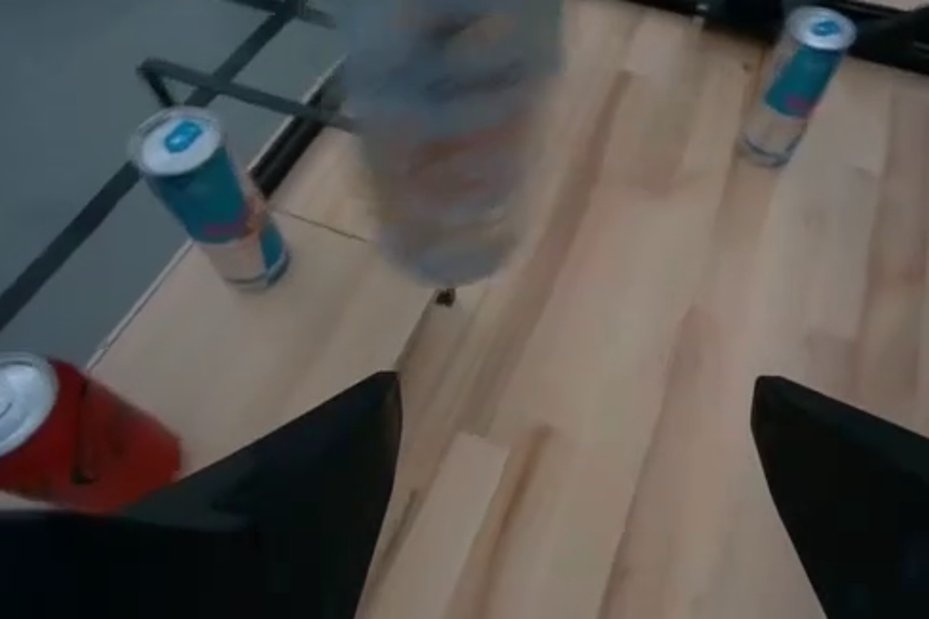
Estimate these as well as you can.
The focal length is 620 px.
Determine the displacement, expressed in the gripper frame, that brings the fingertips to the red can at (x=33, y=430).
0.244 m to the left, 0.096 m down and 0.147 m forward.
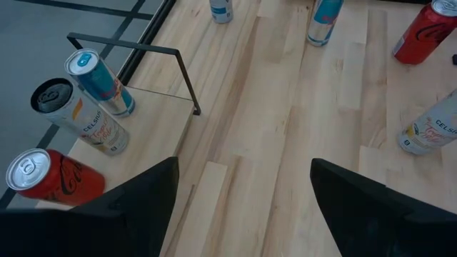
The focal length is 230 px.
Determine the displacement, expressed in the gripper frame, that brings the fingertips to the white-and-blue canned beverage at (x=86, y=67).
0.227 m to the left, 0.027 m up and 0.259 m forward.
